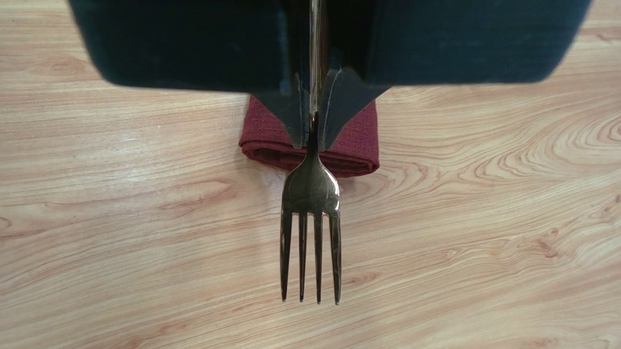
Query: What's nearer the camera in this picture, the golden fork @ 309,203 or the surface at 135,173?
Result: The golden fork @ 309,203 is nearer.
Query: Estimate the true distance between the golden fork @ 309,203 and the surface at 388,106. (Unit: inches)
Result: About 6.5 inches, straight-line.
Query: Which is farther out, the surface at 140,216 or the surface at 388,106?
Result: The surface at 388,106, by depth.
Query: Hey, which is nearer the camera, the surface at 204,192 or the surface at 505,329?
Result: The surface at 204,192 sits closer.
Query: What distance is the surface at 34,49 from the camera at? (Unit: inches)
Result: Roughly 7.9 inches from the viewpoint.
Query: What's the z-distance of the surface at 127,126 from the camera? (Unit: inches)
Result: About 8.1 inches.
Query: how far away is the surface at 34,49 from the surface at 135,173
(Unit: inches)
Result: They're about 4.0 inches apart.
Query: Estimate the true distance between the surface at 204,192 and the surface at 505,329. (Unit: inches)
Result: Approximately 10.3 inches.
